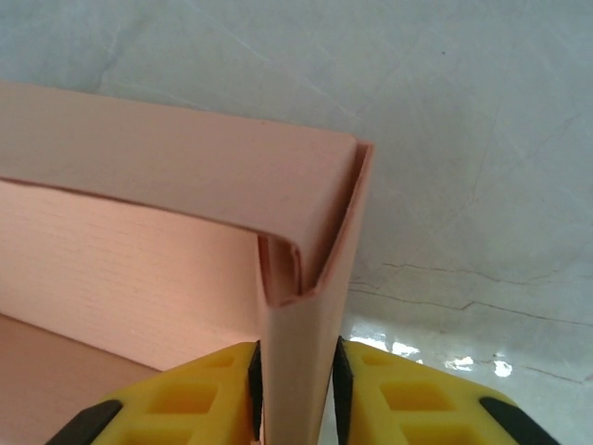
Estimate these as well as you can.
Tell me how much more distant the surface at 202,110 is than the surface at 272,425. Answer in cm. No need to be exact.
3 cm
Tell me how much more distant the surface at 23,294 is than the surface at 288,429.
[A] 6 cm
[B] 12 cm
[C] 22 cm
A
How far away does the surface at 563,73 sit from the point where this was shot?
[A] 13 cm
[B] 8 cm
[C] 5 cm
B
